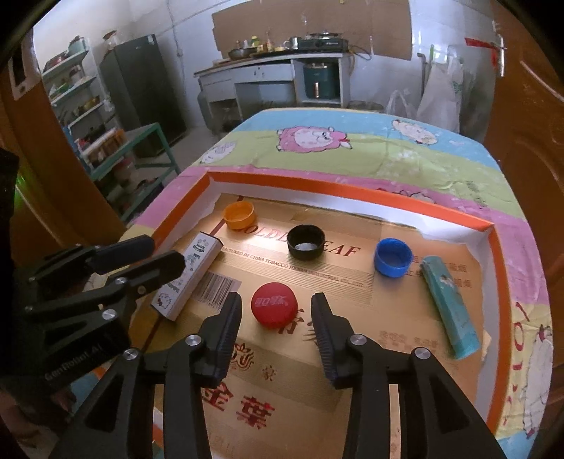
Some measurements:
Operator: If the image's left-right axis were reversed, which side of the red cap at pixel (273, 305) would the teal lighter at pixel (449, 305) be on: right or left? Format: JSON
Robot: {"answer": "left"}
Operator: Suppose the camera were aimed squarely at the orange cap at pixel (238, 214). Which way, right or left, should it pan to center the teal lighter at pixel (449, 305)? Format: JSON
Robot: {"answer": "right"}
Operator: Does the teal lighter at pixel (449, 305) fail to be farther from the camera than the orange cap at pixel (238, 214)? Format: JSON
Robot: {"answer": "yes"}
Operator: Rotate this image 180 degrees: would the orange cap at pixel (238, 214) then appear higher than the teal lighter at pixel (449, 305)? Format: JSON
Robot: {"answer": "no"}
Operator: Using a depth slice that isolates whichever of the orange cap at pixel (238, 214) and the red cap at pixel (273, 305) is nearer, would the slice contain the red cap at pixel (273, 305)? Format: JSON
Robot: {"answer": "yes"}
